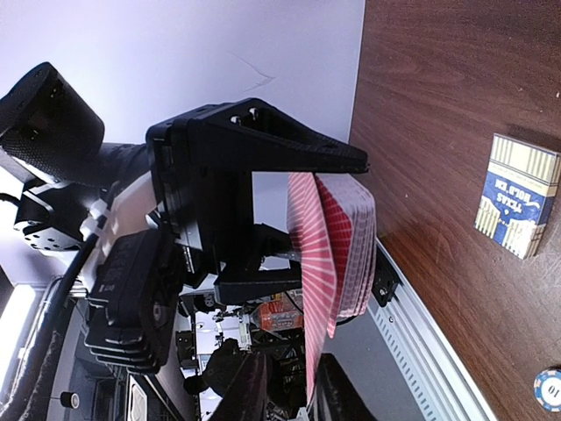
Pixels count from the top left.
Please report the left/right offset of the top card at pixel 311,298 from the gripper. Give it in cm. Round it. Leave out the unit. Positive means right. 1
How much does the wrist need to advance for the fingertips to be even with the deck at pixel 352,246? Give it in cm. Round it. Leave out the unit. 3
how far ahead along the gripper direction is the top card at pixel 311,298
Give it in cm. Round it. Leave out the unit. 5
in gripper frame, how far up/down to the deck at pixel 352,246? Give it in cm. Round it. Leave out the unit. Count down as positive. -3
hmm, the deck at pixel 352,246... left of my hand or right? right
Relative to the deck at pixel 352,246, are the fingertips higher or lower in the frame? lower
